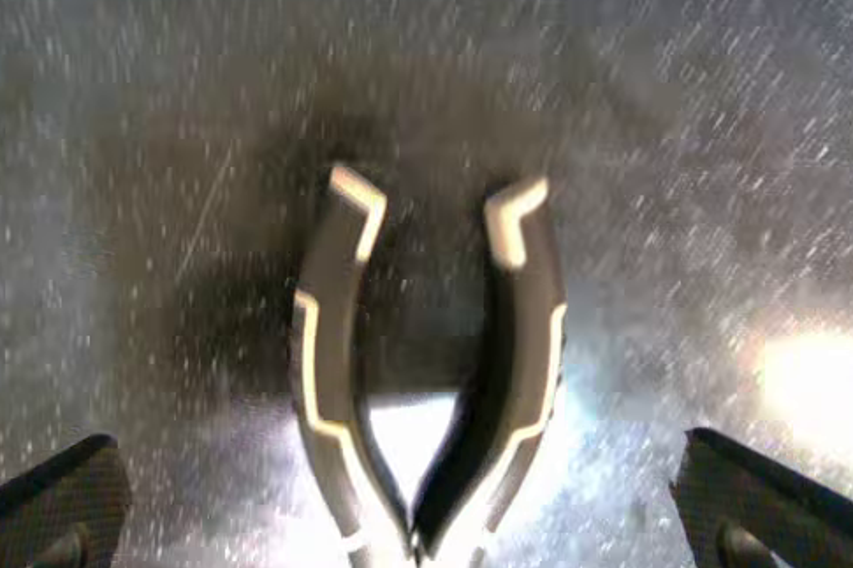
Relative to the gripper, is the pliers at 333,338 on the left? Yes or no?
Yes.
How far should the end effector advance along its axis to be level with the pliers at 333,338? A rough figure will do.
2 centimetres.
